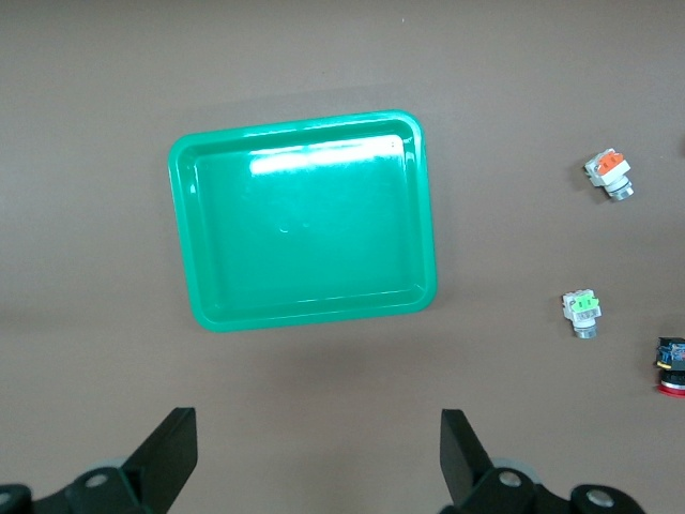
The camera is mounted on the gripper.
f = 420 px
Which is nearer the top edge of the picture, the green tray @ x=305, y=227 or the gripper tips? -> the green tray @ x=305, y=227
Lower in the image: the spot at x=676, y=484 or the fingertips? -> the spot at x=676, y=484
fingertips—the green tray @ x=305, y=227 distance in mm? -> 424 mm
